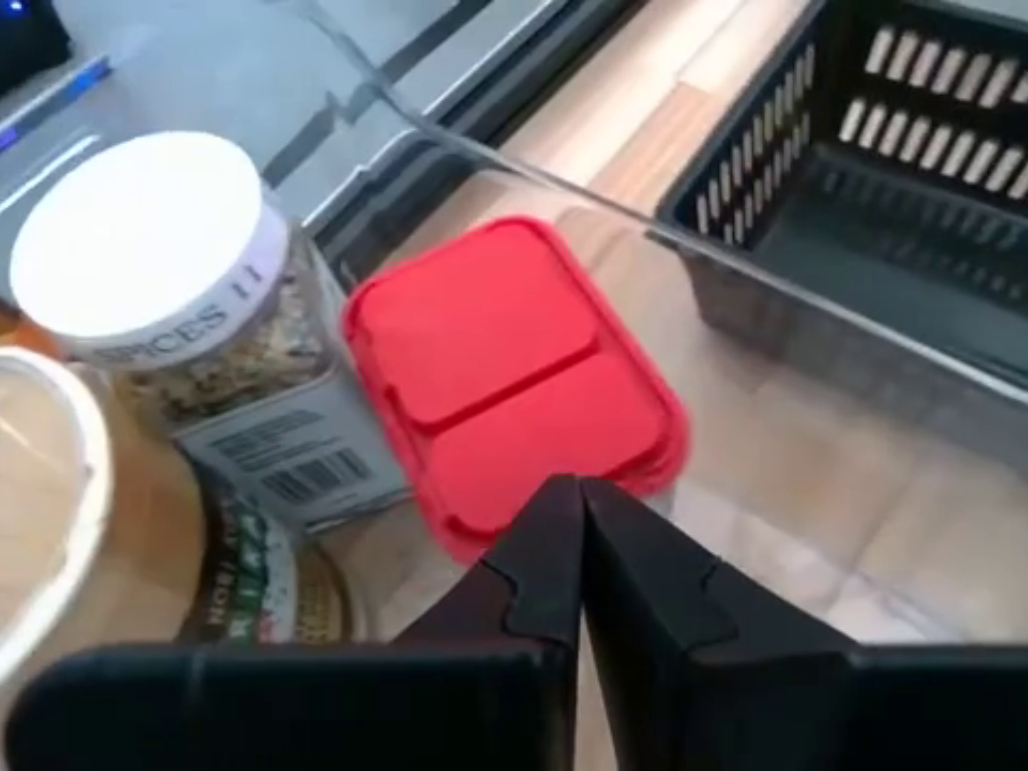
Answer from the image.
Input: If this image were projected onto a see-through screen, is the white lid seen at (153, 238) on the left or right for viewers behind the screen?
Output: right
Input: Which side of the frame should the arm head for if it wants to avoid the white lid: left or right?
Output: right
